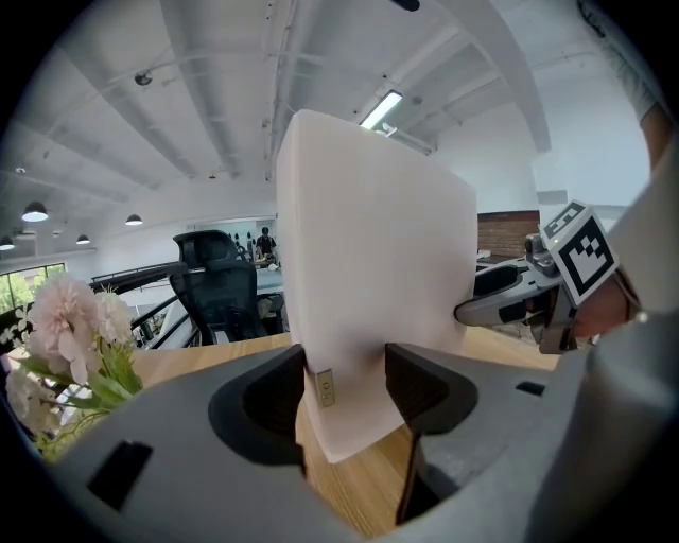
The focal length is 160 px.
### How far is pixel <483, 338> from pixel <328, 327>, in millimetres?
537 mm

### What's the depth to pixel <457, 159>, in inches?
83.3 in

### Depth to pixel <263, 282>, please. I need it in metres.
1.293 m

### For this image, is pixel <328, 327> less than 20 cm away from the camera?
yes

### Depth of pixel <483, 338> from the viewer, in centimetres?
35.7 cm

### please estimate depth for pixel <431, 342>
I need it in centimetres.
12.1 cm

